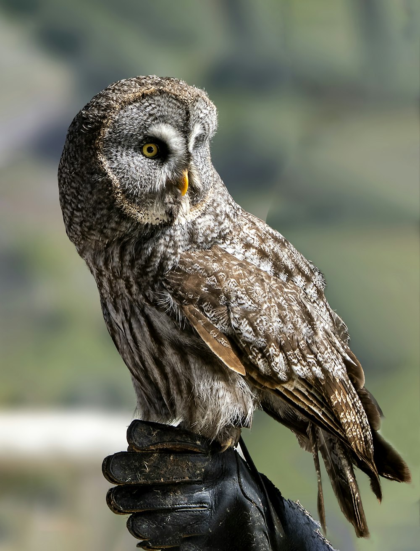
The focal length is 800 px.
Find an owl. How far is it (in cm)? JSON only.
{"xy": [210, 291], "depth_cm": 80.6}
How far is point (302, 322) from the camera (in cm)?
84.9
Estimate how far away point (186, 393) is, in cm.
84.3
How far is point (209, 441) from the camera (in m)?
0.870
